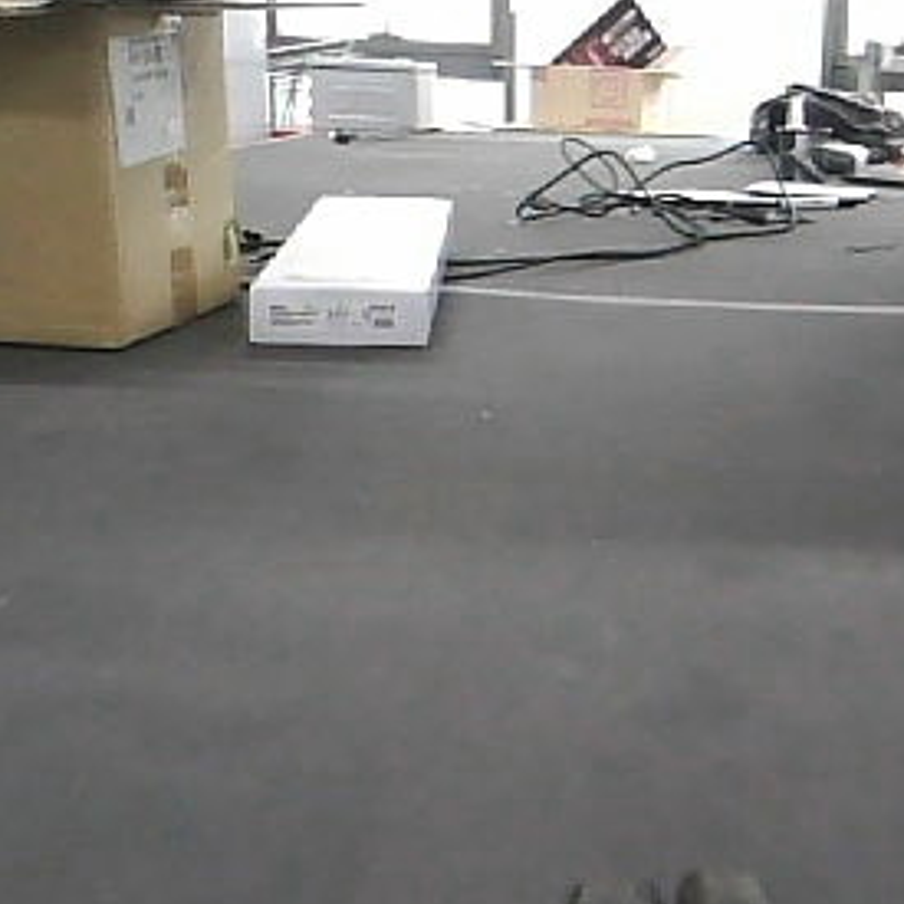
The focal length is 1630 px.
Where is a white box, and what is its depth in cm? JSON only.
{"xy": [353, 277], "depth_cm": 129.0}
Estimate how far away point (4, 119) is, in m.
1.152
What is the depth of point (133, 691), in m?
0.630
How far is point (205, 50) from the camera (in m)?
1.307
